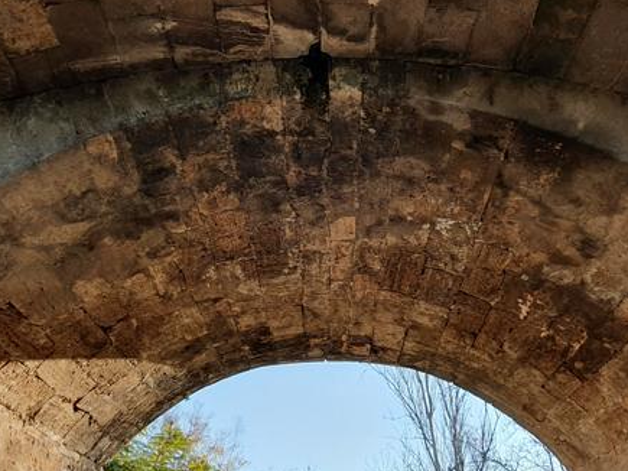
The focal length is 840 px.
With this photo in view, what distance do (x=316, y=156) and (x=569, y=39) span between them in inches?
45.3

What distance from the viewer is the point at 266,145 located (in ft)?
11.8

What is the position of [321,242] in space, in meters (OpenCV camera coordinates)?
(0.04, 0.04, 4.32)

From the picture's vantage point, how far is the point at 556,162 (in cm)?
346

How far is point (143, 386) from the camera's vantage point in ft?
18.3

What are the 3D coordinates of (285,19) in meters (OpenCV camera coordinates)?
(-0.10, -0.78, 3.13)

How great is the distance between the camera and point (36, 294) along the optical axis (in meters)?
3.95

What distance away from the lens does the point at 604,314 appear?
4139 millimetres

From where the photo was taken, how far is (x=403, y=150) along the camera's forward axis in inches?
143

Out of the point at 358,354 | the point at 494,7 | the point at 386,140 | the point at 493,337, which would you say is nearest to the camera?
the point at 494,7

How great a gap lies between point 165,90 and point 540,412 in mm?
3608

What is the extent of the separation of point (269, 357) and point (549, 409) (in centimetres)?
200

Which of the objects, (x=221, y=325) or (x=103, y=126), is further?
(x=221, y=325)

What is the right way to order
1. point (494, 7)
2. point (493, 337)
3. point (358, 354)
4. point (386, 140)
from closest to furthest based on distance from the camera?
point (494, 7) → point (386, 140) → point (493, 337) → point (358, 354)

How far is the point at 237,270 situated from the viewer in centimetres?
454

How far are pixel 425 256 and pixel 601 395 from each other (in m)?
1.45

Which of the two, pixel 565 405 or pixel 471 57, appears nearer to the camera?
pixel 471 57

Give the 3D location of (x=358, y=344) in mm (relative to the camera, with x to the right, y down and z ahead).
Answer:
(320, 775, 5891)

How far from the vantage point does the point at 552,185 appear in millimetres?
3576

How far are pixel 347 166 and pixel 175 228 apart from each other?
89 cm

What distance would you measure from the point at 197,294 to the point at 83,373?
2.84 ft

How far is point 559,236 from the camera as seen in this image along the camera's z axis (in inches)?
150

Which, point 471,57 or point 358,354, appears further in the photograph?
point 358,354
